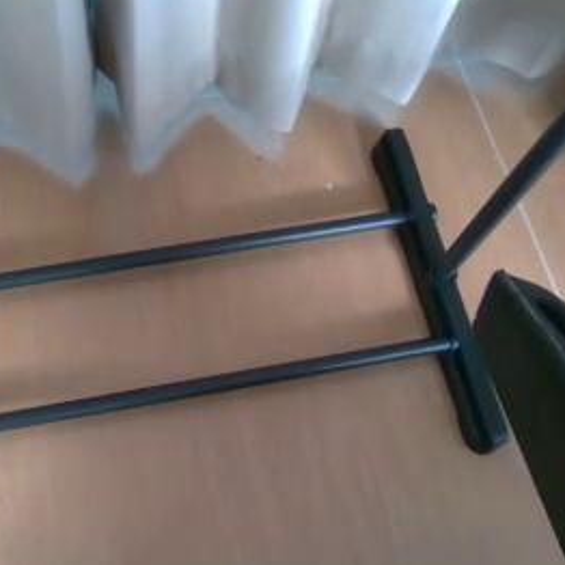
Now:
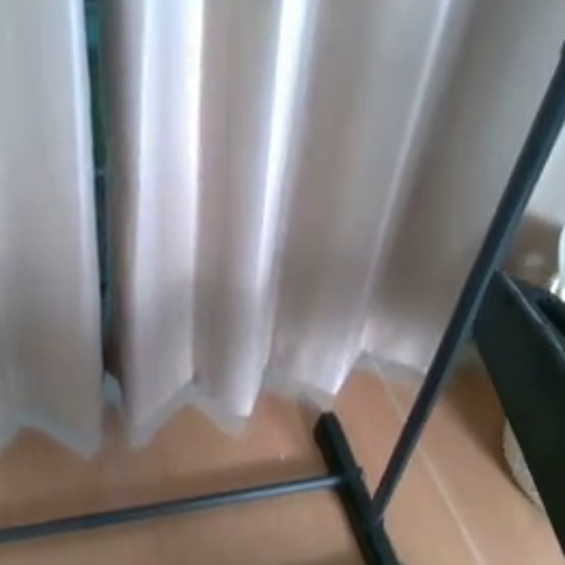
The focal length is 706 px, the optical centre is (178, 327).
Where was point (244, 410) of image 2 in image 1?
[283, 125]
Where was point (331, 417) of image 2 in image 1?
[397, 136]
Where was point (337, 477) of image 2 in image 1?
[400, 216]
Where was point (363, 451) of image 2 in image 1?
[435, 181]
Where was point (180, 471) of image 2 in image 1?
[197, 204]
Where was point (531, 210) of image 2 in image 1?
out of view
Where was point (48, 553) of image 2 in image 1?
[31, 307]
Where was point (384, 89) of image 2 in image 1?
out of view
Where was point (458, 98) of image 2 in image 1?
out of view
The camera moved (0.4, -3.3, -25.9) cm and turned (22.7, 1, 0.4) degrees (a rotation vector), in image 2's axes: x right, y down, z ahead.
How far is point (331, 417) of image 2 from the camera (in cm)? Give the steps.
In image 1: (397, 136)
Lens distortion: small
Corrected for the turn = (397, 136) rotated by (-22.7, -1, -0.4) degrees = (377, 420)
Shift in x = 377 - 331 = 46 px
Pixels from centre = 377 - 178 = 199 px
Depth = (focal length · move right - pixels from centre · move ahead) / shift = (706 · 0.4 - 199 · (-25.9)) / 46 = (282.4 - (-5154.1)) / 46 = 5436.5 / 46 = 118.2 cm
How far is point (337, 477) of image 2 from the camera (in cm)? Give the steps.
In image 1: (400, 216)
Lens distortion: small
Corrected for the turn = (400, 216) rotated by (-22.7, -1, -0.4) degrees = (390, 498)
Shift in x = 390 - 337 = 53 px
Pixels from centre = 390 - 178 = 212 px
Depth = (focal length · move right - pixels from centre · move ahead) / shift = (706 · 0.4 - 212 · (-25.9)) / 53 = (282.4 - (-5490.8)) / 53 = 5773.2 / 53 = 108.9 cm
